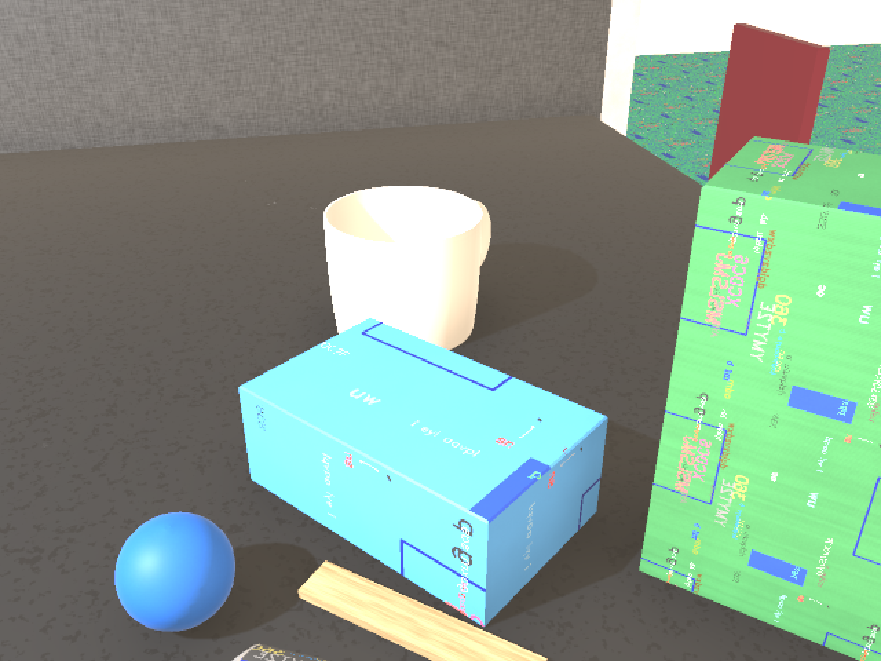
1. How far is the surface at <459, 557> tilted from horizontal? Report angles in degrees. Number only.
90
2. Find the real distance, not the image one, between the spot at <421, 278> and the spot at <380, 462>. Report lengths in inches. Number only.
6.4
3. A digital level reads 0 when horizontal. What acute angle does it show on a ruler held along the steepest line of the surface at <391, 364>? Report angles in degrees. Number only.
0
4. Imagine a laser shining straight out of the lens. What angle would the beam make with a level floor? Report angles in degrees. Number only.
29
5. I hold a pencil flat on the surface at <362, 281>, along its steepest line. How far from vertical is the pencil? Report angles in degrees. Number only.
1
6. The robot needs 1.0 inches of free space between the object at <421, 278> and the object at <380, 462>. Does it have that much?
Yes.
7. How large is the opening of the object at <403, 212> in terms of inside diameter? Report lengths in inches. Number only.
3.5
